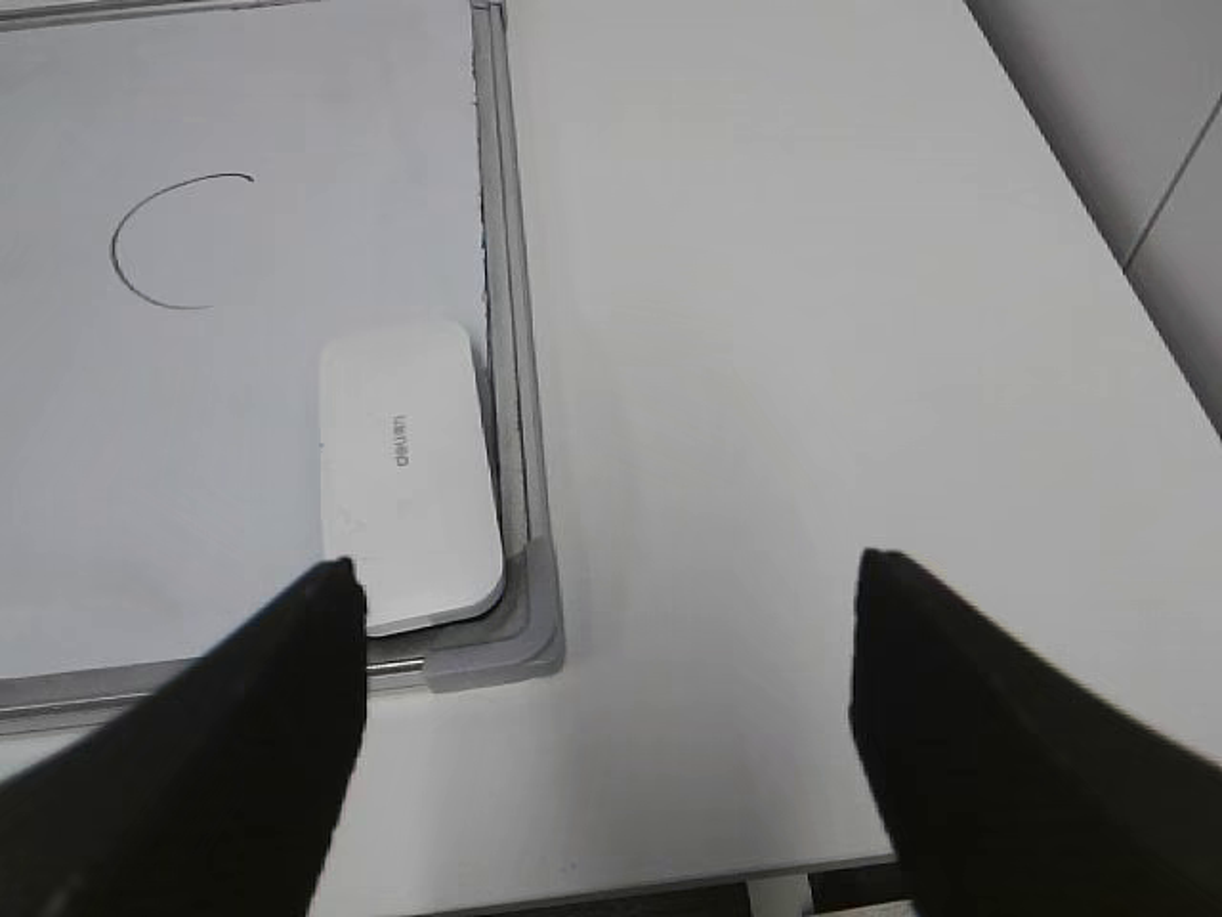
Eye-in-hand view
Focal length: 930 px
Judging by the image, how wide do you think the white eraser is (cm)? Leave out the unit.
5.6
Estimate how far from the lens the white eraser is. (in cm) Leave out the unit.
31.0
